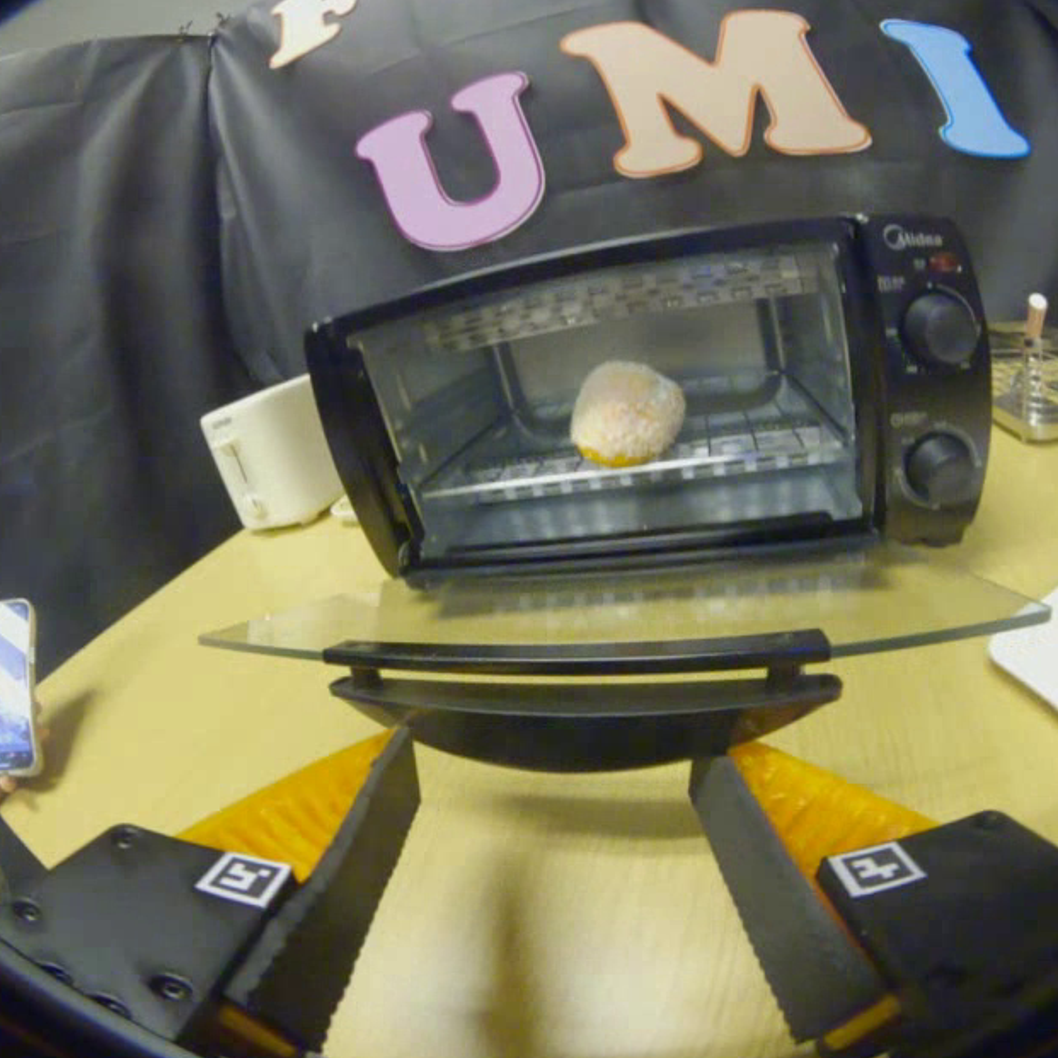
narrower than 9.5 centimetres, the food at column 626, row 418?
yep
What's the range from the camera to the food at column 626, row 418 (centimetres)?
28.0
